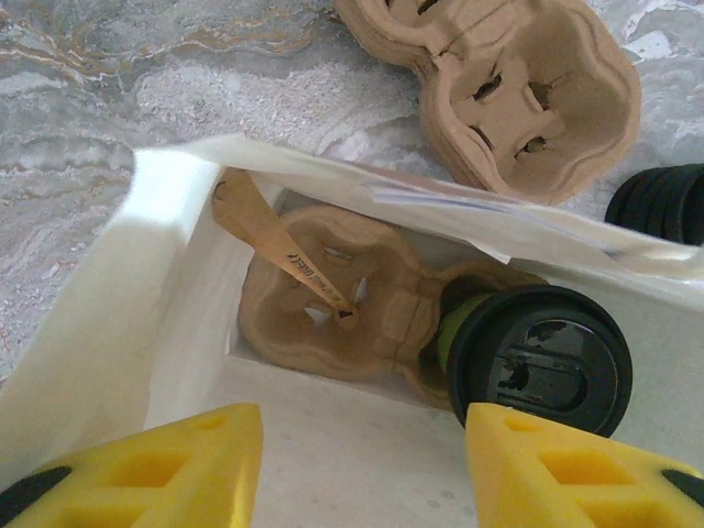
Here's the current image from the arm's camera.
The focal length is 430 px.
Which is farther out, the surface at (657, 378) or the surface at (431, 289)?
The surface at (431, 289) is more distant.

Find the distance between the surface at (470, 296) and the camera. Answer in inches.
Estimated at 10.9 inches.

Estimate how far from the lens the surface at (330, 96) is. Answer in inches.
It's 11.8 inches away.

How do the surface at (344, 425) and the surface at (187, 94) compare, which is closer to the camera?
The surface at (344, 425), I think.

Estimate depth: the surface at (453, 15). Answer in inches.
Somewhere near 9.0 inches.

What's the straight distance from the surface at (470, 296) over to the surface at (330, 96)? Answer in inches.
My estimate is 6.6 inches.

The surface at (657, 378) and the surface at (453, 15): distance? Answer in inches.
Around 8.3 inches, point to point.

